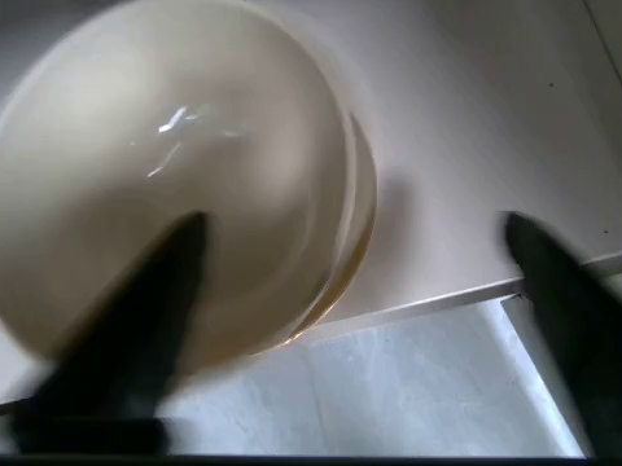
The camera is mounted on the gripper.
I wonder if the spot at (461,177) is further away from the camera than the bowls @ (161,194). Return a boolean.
true

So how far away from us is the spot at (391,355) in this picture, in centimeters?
59.7 centimeters

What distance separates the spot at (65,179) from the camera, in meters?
0.170 meters

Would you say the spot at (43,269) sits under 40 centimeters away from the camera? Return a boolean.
true

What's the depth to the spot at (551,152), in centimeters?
20.6 centimeters

